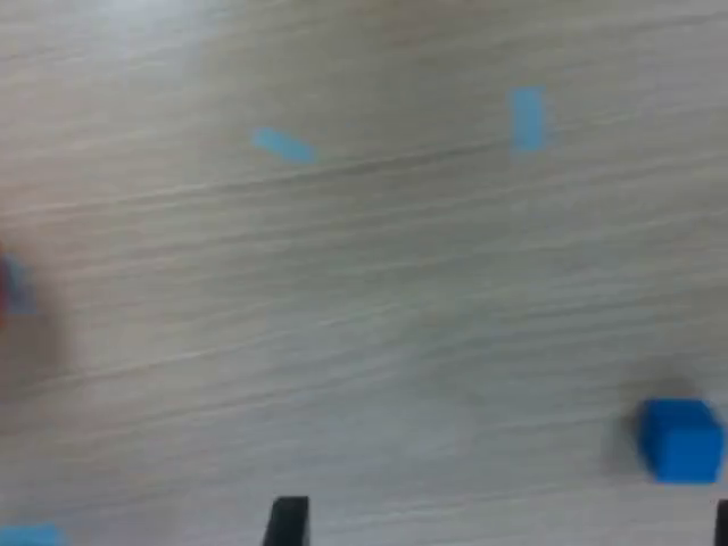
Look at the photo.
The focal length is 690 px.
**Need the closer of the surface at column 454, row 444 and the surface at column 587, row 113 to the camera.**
the surface at column 587, row 113

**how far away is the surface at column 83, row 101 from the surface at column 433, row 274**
151 millimeters

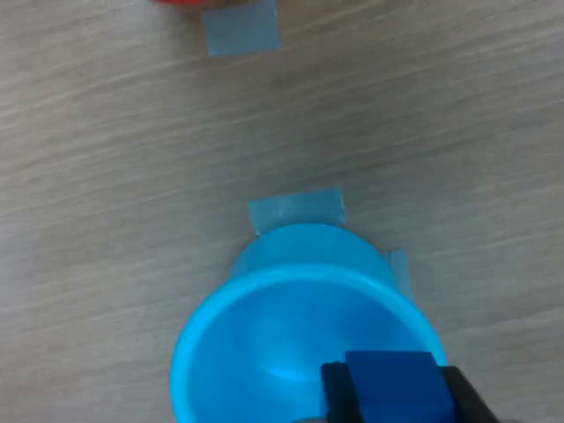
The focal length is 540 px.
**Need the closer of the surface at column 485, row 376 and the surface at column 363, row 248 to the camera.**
the surface at column 363, row 248

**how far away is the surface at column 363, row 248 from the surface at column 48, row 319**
165 millimeters

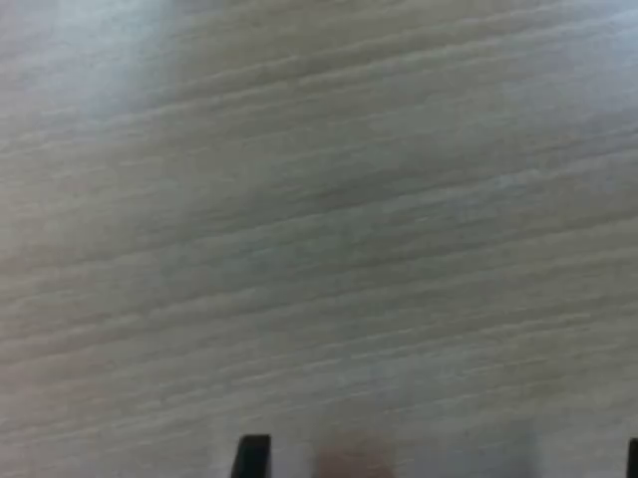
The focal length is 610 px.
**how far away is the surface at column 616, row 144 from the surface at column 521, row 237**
35 millimeters

